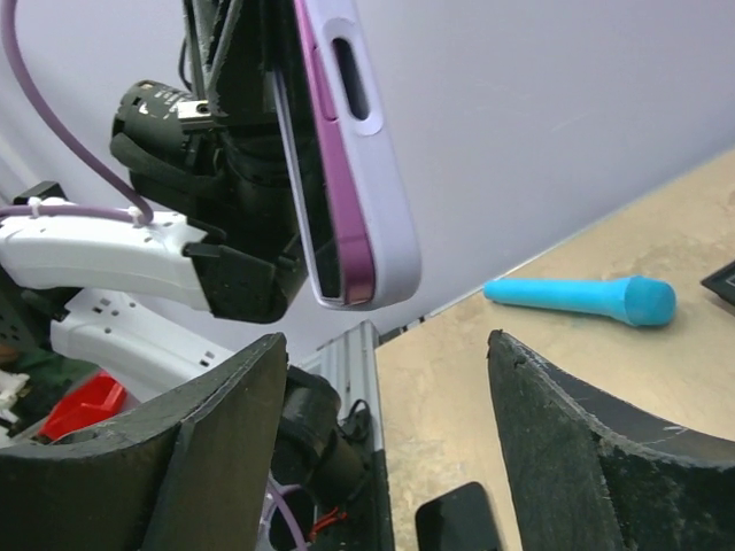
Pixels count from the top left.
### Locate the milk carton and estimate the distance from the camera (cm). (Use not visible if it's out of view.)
not visible

### Find the cased phone. Give the pixel, then the depth in cm. (Use not visible if it's out of view.)
<346, 149>, 10.7 cm

